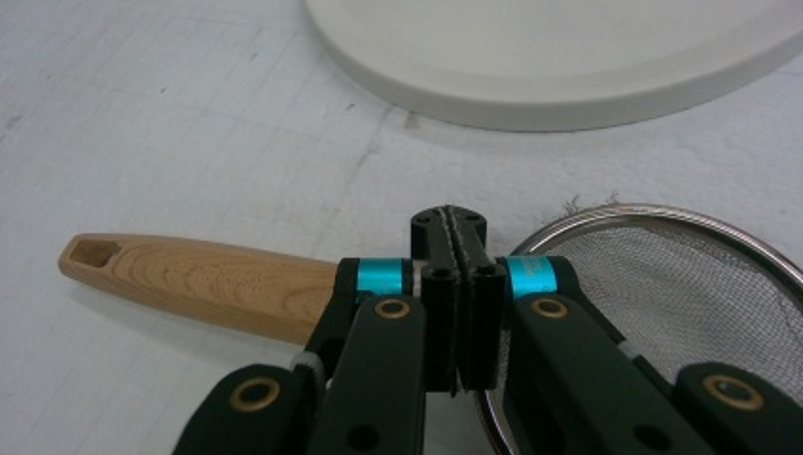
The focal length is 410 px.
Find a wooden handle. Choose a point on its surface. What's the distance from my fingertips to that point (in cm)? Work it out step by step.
Where the fingertips would meet: at (433, 258), depth ≈ 11.2 cm
Wooden handle: at (199, 279), depth ≈ 11.9 cm
Forward = object depth − fingertip depth = 11.9 − 11.2 = 0.7 cm
Right of the fingertips ≈ -6.7 cm
Down from the fingertips ≈ 0.7 cm
Distance = √(forward² + right² + down²) = √(0.7² + (-6.7)² + 0.7²) = 6.8 cm
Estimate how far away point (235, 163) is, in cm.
15.3
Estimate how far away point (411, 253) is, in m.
0.10
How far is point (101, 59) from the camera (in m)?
0.20
